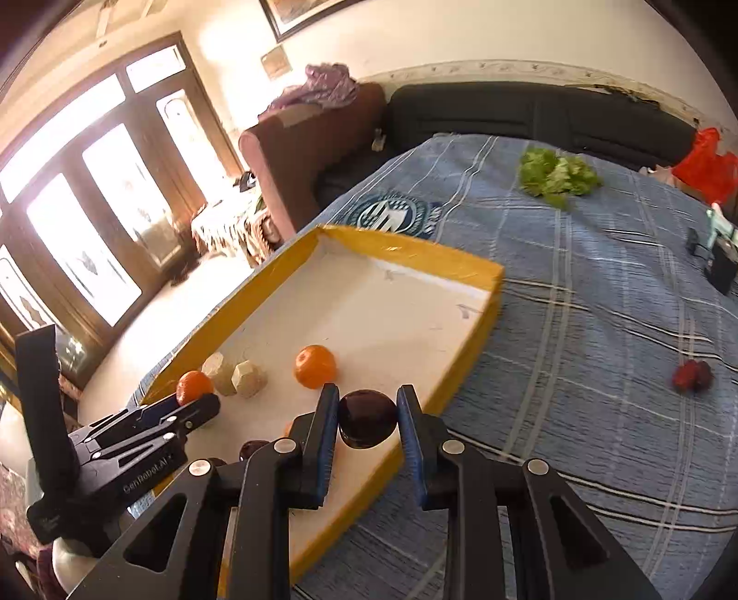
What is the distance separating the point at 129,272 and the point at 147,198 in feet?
2.490

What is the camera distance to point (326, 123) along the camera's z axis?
1170mm

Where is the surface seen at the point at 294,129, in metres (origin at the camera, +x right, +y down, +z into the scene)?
(-0.327, -0.876, 1.075)

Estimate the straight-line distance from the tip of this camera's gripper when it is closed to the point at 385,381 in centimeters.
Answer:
8.8

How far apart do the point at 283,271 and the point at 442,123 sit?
138.2cm

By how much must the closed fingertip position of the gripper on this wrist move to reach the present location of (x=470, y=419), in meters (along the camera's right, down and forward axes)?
(0.073, 0.034, 0.050)

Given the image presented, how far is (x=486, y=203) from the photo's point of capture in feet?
1.107

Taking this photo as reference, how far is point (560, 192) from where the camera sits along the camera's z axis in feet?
1.033

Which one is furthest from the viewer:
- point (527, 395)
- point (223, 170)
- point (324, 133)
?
point (223, 170)

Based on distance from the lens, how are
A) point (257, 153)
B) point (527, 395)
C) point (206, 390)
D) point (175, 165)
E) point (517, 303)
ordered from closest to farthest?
point (527, 395), point (206, 390), point (517, 303), point (257, 153), point (175, 165)

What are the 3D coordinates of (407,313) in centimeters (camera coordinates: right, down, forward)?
(3.9, -0.5, 25.4)

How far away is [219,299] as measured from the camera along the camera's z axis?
1.837 m

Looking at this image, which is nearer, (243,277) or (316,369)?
(316,369)

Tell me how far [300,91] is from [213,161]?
208.6cm

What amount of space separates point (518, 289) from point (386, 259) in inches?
5.54

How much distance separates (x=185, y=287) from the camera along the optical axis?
7.219 ft

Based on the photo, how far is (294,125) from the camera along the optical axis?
106.6 centimetres

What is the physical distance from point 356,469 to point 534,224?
31.9 centimetres

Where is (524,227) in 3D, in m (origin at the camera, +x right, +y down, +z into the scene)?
(0.189, -0.107, 0.283)

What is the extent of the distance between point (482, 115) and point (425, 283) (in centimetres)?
133.3

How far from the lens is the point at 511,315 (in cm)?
22.1

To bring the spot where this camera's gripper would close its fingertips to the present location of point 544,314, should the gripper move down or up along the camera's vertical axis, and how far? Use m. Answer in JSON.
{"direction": "up", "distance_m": 0.040}

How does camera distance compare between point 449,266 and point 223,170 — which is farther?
point 223,170

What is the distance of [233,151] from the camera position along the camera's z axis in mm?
2598

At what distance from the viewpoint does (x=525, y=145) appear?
17.25 inches

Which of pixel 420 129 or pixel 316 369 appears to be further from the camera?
pixel 420 129

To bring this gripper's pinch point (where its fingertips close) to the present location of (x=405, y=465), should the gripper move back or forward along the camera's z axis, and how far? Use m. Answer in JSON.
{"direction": "forward", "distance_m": 0.042}
